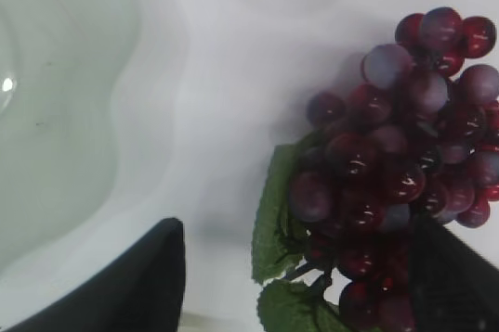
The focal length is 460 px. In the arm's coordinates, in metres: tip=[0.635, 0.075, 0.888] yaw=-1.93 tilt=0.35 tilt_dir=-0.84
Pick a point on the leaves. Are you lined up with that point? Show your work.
Leaves: pixel (279, 247)
Spot straight below the gripper: (271, 203)
Offset right in the image ≈ 0.004 m
Offset up in the image ≈ -0.019 m
Image right, in the arm's axes = (cos(yaw), sin(yaw)) = (cos(-1.93), sin(-1.93)) = (-0.352, -0.936)
Image up, in the arm's axes = (-sin(yaw), cos(yaw)) = (0.936, -0.352)
Move = offset right · image right + offset up · image up = 0.004 · (-0.352, -0.936) + (-0.019) · (0.936, -0.352) = (-0.019, 0.003) m
Goal = tip + move = (0.635, 0.075) + (-0.019, 0.003) = (0.616, 0.078) m
Length of the move = √((-0.019)² + 0.003²) = 0.019 m
Lined up (within 0.02 m)? 0.019 < 0.02, so yes
